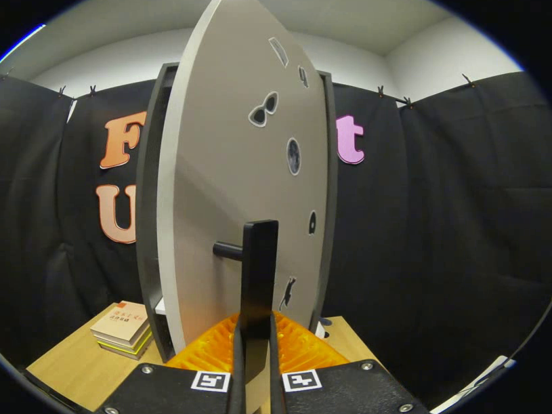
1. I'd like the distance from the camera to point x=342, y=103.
Its depth is about 104.1 cm.
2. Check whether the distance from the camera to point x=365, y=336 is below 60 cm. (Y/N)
N
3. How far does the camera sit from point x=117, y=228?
78.9 cm from the camera.
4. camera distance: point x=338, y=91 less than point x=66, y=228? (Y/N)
N
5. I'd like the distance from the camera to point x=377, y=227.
I'd estimate 103.6 cm.
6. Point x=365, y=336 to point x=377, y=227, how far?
Approximately 74.6 cm.
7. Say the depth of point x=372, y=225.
About 103.4 cm.
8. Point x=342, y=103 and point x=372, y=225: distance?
I get 74.7 cm.
